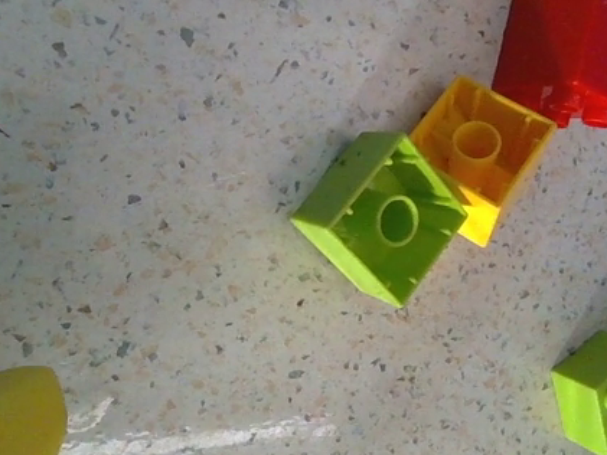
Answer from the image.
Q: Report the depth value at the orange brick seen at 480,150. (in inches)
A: 6.1
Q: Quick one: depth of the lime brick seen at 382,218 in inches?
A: 5.7
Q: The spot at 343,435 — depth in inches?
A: 6.6
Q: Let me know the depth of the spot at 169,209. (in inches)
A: 5.3
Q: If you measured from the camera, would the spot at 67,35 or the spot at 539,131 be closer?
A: spot at 67,35
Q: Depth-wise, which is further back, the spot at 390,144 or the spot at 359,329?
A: spot at 359,329
